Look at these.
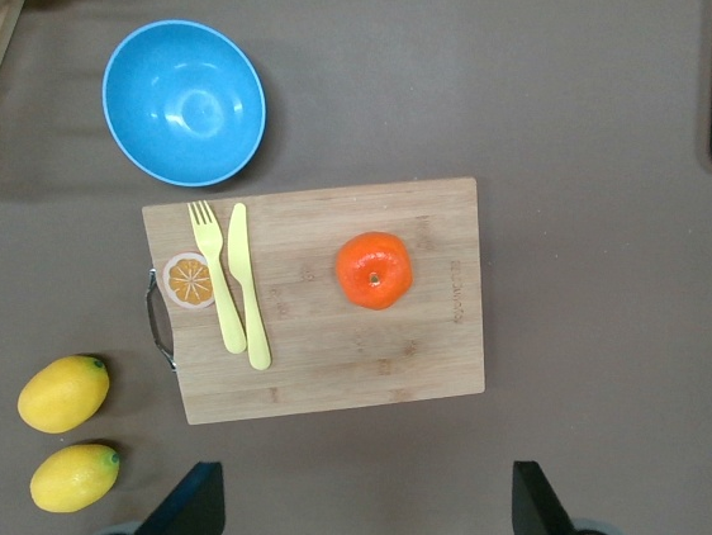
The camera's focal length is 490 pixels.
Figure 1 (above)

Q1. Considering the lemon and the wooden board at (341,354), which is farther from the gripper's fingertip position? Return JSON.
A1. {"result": "lemon"}

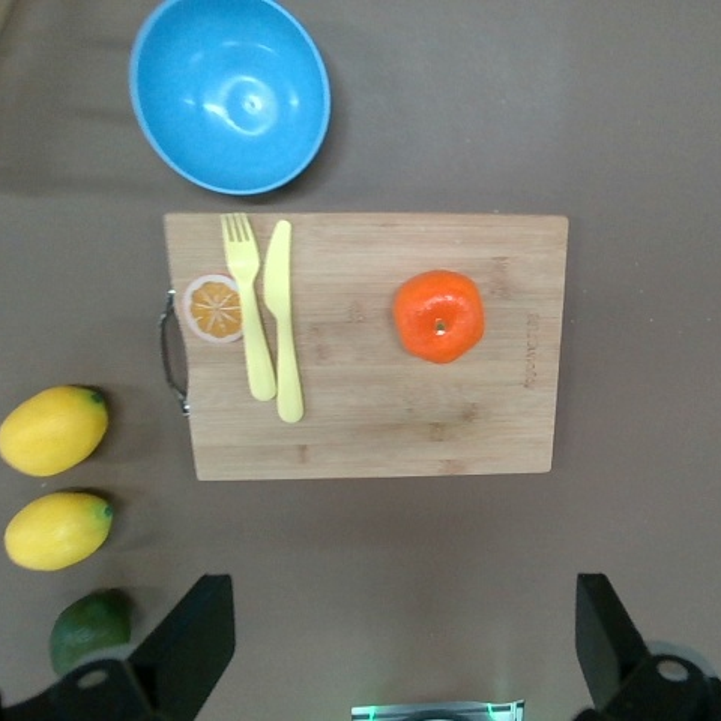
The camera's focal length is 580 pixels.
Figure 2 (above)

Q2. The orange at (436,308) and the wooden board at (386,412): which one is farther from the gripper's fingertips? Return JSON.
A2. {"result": "wooden board"}

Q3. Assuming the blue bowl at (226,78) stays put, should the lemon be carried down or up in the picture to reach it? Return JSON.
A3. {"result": "up"}

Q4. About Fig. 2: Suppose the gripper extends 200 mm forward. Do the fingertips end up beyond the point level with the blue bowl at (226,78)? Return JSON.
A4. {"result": false}

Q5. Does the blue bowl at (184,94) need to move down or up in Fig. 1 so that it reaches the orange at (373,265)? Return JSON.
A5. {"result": "down"}

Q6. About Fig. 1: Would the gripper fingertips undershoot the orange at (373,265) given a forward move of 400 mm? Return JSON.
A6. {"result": false}

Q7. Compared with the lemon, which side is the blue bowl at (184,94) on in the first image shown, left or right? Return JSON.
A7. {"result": "right"}

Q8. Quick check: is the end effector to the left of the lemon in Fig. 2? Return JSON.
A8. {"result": false}

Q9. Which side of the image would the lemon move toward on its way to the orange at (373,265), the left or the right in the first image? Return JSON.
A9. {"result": "right"}

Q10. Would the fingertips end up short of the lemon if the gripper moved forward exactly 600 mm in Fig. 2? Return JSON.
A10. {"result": false}

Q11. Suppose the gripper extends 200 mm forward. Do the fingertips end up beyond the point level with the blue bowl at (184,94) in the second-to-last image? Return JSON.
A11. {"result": false}

